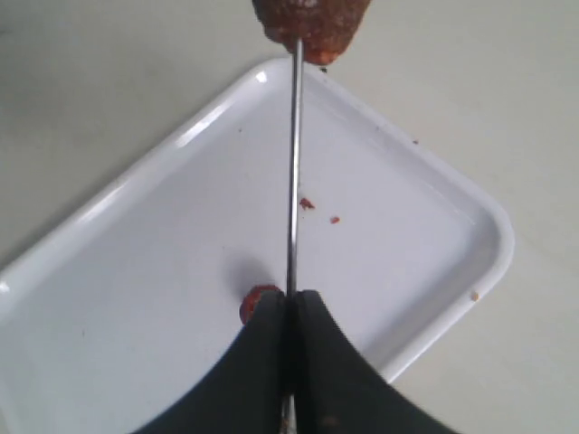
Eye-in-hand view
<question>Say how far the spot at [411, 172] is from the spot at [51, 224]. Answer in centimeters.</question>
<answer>22.3 cm</answer>
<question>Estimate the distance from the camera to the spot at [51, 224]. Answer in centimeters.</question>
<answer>28.6 cm</answer>
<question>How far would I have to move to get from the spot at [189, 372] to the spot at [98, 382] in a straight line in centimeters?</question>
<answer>5.1 cm</answer>
